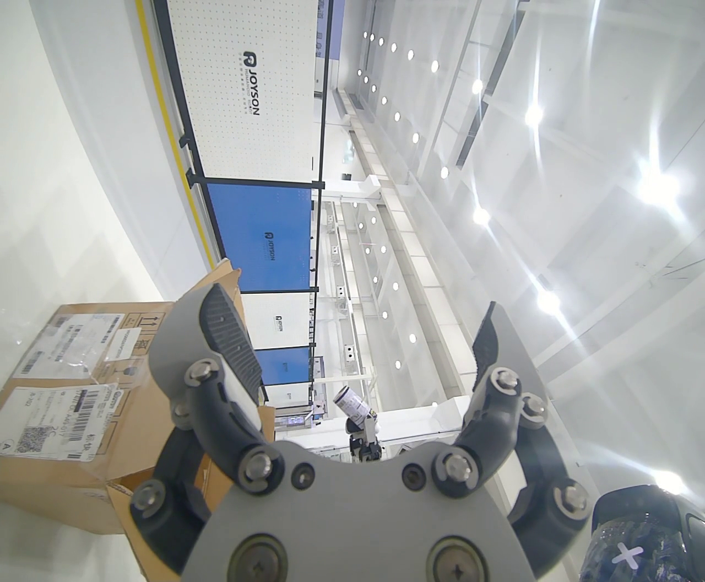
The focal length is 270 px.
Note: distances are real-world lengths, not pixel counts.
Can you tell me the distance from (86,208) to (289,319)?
3565 millimetres

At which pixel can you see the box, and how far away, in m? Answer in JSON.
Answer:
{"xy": [76, 407], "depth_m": 0.255}

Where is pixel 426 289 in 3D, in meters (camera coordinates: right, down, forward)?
(1.616, -0.034, 6.466)

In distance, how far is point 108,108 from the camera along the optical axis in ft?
3.982

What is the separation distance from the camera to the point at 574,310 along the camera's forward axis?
13.298ft

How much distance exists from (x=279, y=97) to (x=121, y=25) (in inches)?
38.10

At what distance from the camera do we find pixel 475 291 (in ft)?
18.782

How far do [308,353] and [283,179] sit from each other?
10.050 feet

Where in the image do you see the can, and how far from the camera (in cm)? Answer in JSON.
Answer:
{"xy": [352, 405], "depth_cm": 54.7}

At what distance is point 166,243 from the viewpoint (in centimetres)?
183.4

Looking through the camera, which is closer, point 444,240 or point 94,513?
point 94,513

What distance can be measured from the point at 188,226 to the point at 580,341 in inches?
217.04

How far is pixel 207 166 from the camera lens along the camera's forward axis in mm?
2186

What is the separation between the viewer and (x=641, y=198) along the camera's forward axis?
119.08 inches

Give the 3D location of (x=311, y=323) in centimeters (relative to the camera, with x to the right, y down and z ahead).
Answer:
(-74.9, 50.2, 403.3)

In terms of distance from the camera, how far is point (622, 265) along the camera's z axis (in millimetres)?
3390

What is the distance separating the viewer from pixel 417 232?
7.230 meters

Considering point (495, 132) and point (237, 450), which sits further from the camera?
point (495, 132)

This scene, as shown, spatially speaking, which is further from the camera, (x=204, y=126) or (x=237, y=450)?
(x=204, y=126)
